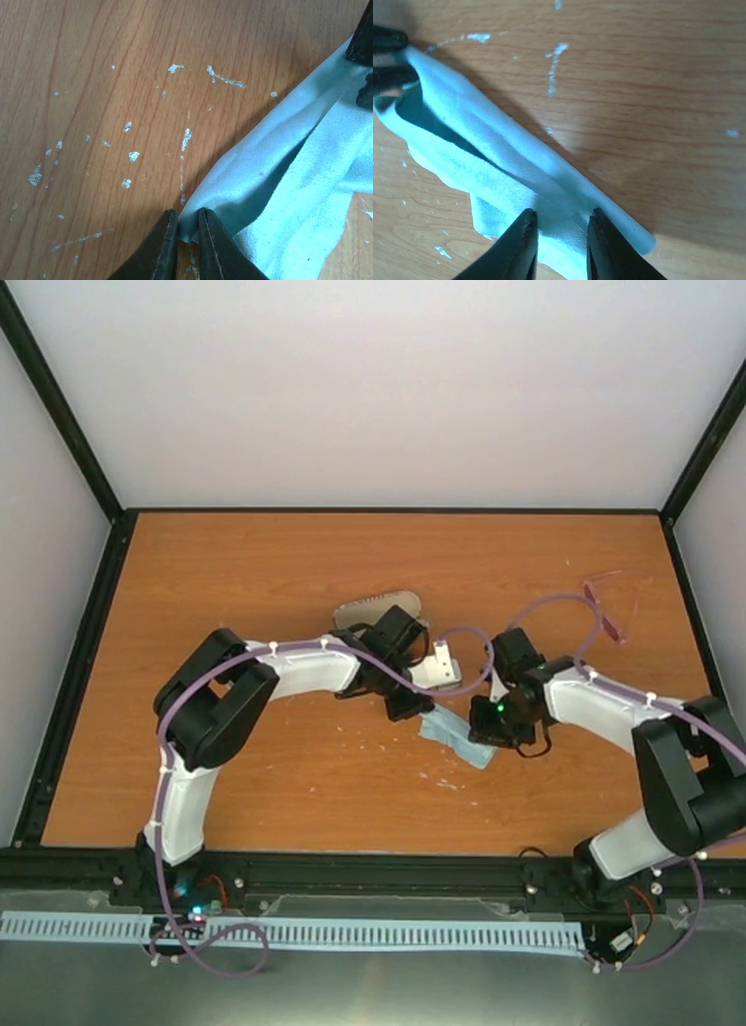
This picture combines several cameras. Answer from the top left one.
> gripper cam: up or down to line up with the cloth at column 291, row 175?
Go up to aim at the cloth at column 291, row 175.
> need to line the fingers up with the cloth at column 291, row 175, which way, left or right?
The answer is right.
